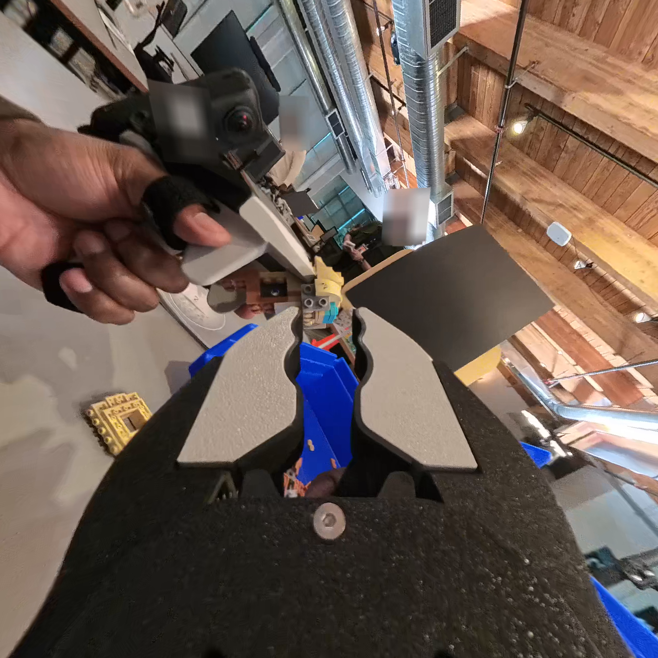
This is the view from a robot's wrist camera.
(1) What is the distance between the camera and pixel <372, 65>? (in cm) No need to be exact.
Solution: It's roughly 447 centimetres from the lens.
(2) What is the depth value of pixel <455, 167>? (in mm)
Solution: 4717 millimetres or so.
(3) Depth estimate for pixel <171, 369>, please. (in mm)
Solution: Maybe 296 millimetres.
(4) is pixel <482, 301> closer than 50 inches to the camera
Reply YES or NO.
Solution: YES
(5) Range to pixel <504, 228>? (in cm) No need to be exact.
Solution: I'd say 433 centimetres.
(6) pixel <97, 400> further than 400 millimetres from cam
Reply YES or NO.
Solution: NO
